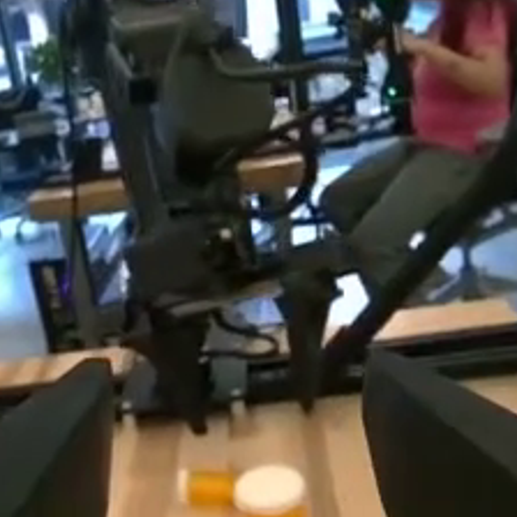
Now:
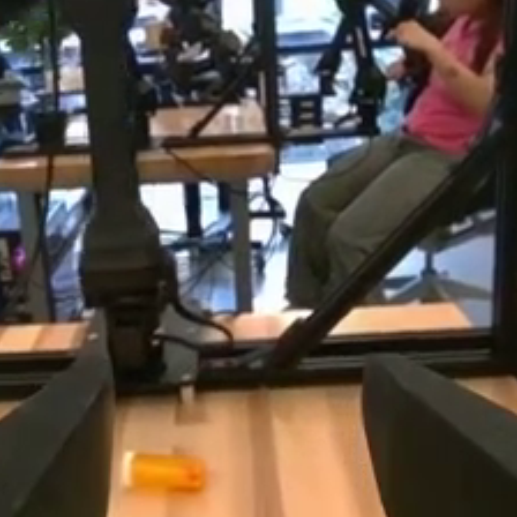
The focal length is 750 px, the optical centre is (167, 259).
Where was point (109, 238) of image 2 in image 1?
[152, 259]
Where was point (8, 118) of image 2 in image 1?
[46, 148]
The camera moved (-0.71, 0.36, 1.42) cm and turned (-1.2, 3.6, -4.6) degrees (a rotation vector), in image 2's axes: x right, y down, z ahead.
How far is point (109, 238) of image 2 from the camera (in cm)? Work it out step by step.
Match in image 1: (152, 259)
Lens distortion: small
Without the rotation = (152, 259) rotated by (1.2, -3.6, 4.6) degrees = (105, 240)
Parallax in x = 105 - 109 = -4 px, too small to triangulate
Estimated depth ≈ 69.0 cm
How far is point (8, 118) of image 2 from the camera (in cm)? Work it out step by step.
Match in image 1: (46, 148)
Lens distortion: small
Without the rotation = (46, 148) rotated by (1.2, -3.6, 4.6) degrees = (7, 119)
Parallax in x = 7 - 8 = -1 px, too small to triangulate
Estimated depth ≈ 421.0 cm
